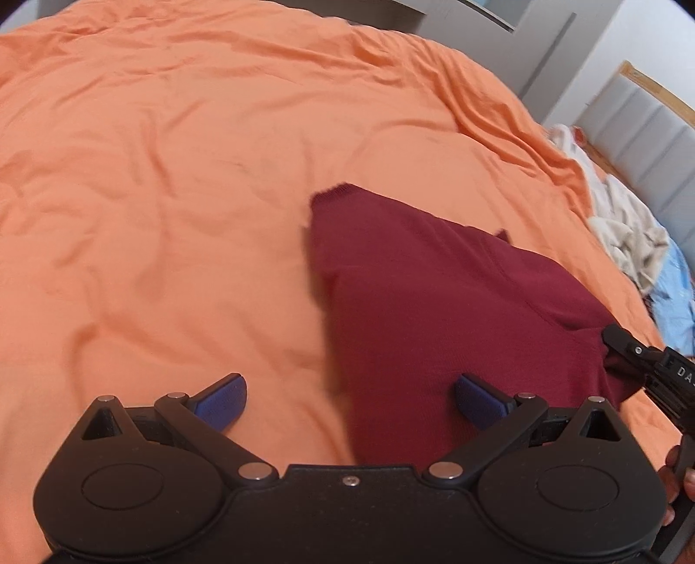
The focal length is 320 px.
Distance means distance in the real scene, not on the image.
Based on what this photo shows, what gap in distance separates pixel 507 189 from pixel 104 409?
0.60 meters

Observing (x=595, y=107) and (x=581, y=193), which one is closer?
(x=581, y=193)

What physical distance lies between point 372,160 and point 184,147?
232mm

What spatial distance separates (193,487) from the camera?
51 mm

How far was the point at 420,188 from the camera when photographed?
1.299 feet

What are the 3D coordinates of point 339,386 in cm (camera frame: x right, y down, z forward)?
(-0.8, 5.5, 20.2)

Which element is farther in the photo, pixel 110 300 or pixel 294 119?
pixel 294 119

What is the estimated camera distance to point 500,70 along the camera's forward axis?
1368 mm

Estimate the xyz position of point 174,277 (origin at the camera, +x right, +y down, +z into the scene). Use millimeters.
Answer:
(-126, -16, 208)

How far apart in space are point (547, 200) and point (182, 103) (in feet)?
2.20

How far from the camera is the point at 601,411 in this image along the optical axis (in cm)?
7.5

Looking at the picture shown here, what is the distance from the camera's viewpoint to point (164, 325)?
0.578 ft

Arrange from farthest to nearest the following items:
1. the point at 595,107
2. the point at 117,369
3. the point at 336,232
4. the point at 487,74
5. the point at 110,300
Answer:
the point at 595,107 > the point at 487,74 > the point at 336,232 > the point at 110,300 > the point at 117,369

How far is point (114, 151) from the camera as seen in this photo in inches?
9.45

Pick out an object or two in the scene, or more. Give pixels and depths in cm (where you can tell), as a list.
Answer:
- dark red garment [435,304]
- orange bedcover [174,174]: 26.1 cm
- padded headboard [643,122]

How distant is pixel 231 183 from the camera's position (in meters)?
0.28

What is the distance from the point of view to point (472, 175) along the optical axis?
49.7cm

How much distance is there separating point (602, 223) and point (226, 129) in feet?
2.60
